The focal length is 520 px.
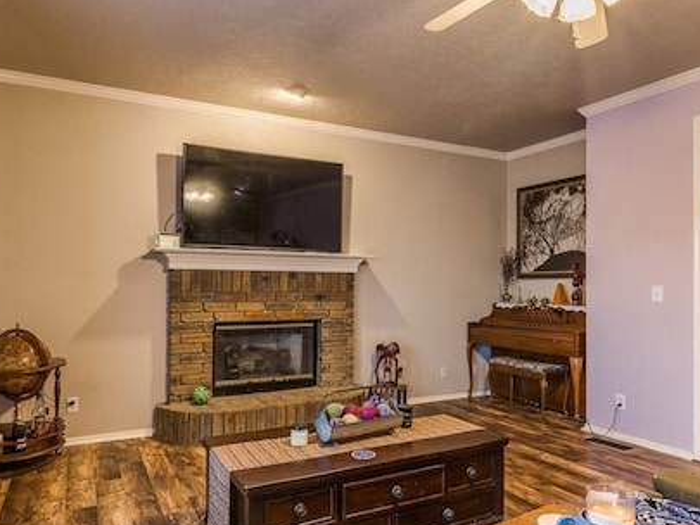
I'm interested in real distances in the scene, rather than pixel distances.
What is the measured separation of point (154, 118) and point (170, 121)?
0.39 ft

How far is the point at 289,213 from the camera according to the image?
4568 millimetres

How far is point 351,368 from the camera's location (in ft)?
16.0

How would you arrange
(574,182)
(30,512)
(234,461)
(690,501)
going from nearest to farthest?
1. (690,501)
2. (234,461)
3. (30,512)
4. (574,182)

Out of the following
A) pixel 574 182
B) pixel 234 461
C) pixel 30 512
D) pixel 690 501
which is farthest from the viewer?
pixel 574 182

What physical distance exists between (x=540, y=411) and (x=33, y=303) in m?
4.34

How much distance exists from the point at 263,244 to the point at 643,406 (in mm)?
3265

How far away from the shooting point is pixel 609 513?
1104mm

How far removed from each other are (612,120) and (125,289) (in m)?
4.08

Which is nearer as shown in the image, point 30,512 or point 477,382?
point 30,512

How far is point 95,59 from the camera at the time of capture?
3.57 m

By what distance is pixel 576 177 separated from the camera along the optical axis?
16.7 ft

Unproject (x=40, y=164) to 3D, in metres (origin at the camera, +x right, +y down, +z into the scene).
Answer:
(-2.25, -0.69, 3.90)

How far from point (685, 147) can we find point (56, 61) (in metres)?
4.34

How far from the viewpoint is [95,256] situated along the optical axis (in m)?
4.01

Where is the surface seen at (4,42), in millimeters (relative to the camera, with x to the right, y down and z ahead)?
(-2110, -1332, 3332)

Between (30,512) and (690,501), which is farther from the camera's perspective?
(30,512)

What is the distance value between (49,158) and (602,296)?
4392mm

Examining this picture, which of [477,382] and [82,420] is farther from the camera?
[477,382]

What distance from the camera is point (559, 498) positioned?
9.25 feet

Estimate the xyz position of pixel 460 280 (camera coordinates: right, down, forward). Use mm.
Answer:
(1210, 215, 5657)

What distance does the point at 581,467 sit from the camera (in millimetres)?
3313

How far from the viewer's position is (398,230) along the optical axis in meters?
5.32
